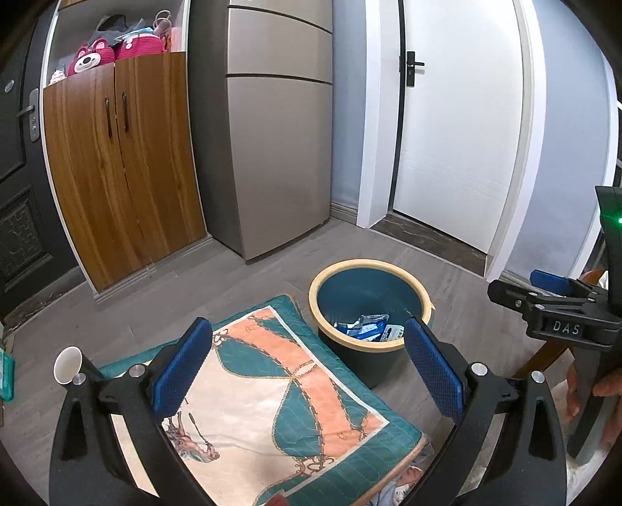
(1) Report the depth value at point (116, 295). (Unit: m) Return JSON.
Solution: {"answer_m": 0.772}
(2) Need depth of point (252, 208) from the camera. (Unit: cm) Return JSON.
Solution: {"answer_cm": 90.4}
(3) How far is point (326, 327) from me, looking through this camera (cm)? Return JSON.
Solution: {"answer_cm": 41.5}
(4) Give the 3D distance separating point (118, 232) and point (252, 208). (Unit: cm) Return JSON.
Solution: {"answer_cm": 56.0}
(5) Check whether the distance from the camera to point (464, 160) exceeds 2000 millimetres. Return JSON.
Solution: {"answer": false}
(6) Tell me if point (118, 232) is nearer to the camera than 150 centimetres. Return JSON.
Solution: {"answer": true}
